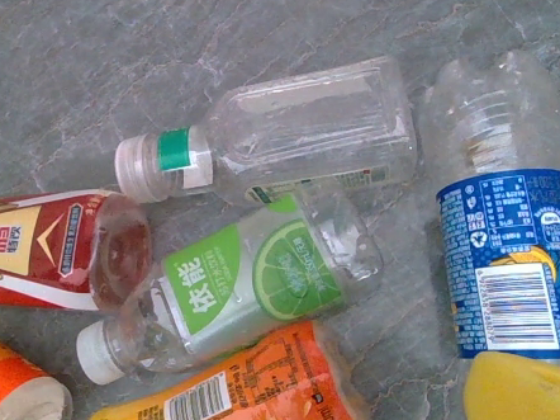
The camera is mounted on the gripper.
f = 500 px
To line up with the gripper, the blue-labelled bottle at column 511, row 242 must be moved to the left in this image.
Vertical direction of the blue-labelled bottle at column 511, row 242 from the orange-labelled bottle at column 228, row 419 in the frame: up
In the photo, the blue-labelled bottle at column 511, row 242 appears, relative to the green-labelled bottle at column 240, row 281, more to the right.
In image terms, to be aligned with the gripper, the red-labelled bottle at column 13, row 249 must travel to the right.
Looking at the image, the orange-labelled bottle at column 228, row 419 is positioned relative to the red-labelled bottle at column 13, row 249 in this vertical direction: down.
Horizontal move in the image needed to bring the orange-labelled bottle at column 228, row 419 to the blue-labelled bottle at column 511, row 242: right.
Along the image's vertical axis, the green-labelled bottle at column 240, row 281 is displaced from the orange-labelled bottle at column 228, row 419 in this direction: up.
